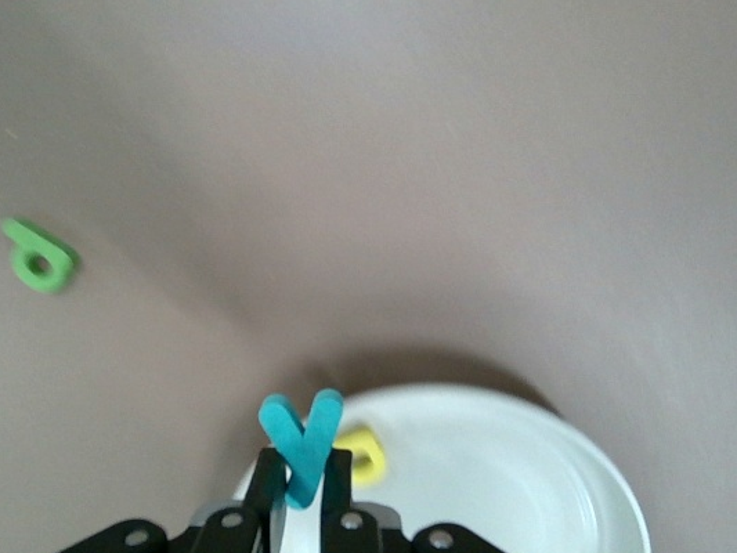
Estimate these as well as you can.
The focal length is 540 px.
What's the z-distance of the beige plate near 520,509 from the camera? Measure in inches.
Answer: ~10.3 in
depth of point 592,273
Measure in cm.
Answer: ~23.7 cm
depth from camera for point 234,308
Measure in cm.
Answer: ~24.2 cm
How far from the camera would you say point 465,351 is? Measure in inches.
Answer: ~9.7 in
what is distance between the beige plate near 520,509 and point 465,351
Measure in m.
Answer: ~0.087 m
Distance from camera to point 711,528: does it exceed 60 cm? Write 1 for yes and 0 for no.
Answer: 0
